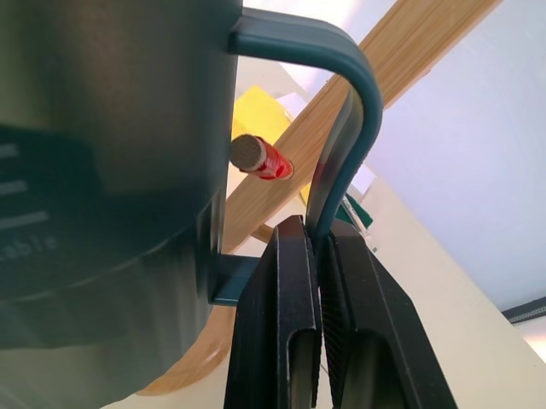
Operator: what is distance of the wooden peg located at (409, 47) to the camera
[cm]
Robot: 12cm
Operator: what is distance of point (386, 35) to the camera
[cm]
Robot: 12cm
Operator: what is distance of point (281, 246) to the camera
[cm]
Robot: 7cm
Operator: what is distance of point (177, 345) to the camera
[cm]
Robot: 10cm
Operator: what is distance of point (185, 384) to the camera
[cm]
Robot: 23cm
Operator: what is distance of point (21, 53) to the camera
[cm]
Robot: 5cm
